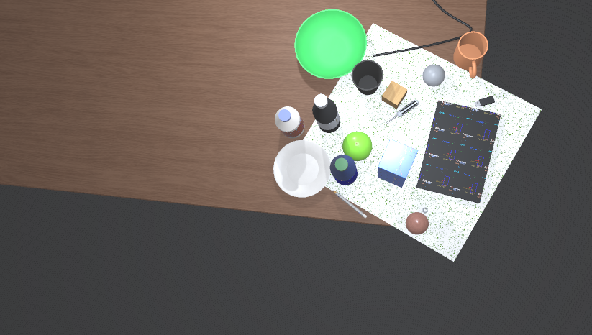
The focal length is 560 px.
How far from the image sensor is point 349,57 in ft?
4.971

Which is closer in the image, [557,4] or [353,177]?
[353,177]

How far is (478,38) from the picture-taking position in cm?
142.1

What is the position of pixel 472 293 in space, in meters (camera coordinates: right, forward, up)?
(0.715, 2.288, -0.512)

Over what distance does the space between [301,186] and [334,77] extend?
0.297 m

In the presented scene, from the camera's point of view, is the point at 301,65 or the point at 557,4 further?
the point at 557,4

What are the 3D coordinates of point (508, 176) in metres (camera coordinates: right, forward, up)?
(0.876, 2.329, -0.037)

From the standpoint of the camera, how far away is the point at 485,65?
94.61 inches

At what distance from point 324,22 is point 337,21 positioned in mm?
37

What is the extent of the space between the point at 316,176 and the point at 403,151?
0.981 ft

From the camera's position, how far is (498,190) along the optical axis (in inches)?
91.62

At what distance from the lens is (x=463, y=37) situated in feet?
4.646

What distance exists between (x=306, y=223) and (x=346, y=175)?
1105mm

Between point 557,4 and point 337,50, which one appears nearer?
point 337,50

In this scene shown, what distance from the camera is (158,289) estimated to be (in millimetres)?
2473

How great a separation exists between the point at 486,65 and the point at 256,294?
1.385 metres

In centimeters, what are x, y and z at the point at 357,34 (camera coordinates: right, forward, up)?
(16.3, 150.2, 35.6)

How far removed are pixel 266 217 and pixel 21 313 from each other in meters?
1.205

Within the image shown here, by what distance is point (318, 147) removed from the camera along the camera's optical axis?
4.864 feet

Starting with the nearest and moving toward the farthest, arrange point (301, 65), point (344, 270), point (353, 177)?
point (353, 177), point (301, 65), point (344, 270)

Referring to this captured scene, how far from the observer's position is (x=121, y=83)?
5.269ft

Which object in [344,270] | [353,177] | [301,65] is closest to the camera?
[353,177]

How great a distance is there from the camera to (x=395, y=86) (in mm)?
1448
